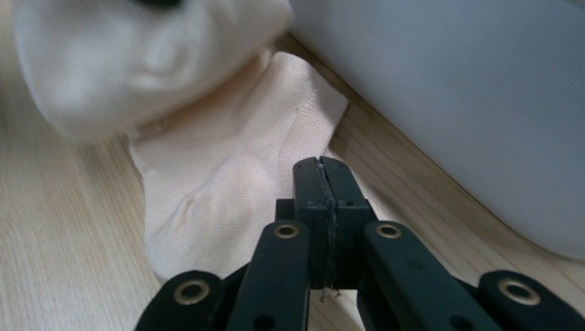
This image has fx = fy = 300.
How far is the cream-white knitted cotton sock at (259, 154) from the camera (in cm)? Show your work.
True size ≈ 10.2 cm
Endpoints: (145, 226), (345, 102)
Apparent size = √((345 - 145)² + (226 - 102)²) = 235 px
Depth = focal length × true size / apparent size = 300 × 10.2 / 235 = 13.0 cm
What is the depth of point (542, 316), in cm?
4.5
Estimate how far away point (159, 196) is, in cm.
12.5
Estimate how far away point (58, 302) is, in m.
0.109
